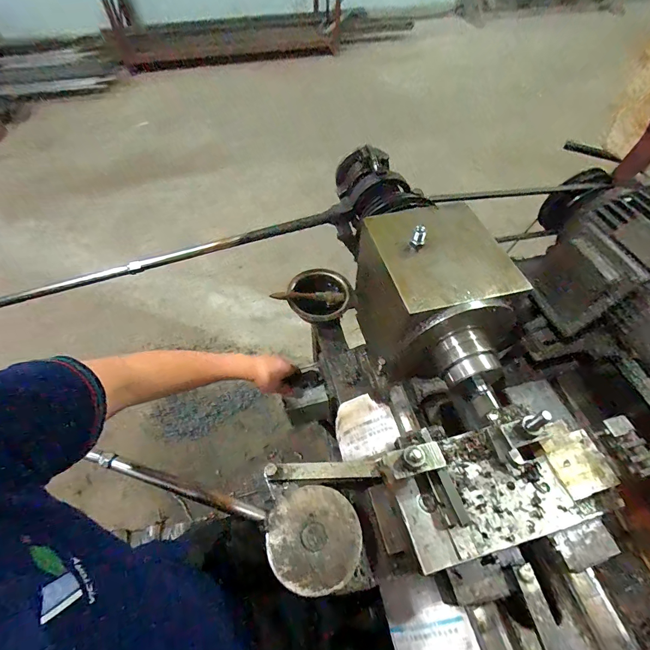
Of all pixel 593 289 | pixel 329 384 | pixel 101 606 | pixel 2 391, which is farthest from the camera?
pixel 329 384

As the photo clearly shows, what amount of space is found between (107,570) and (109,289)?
1631 millimetres

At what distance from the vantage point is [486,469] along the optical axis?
381 mm

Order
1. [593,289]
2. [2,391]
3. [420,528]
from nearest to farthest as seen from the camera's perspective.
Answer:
[2,391] < [420,528] < [593,289]

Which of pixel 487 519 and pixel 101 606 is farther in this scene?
pixel 101 606

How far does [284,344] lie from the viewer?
5.426ft

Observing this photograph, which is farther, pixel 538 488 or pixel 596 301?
pixel 596 301

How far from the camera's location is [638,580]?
0.47m

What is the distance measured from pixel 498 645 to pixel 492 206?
0.93 m

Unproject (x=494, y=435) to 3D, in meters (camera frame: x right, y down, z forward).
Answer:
(0.192, 0.125, 0.394)

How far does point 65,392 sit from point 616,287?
2.175ft

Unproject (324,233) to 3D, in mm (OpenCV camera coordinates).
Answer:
(-4, -414, 1572)

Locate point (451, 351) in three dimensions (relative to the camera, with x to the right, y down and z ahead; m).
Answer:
(0.151, 0.032, 0.415)

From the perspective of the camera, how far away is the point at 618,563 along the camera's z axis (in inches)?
19.10

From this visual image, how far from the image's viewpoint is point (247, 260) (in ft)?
5.50

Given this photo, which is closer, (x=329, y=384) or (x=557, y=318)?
(x=557, y=318)

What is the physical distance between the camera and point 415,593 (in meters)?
0.46

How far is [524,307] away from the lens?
1.848ft

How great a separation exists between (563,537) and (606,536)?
0.05 metres

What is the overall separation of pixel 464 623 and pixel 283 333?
4.289ft

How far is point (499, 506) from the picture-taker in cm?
36.0

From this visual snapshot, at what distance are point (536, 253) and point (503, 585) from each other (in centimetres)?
56.1

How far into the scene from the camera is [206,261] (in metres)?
1.67
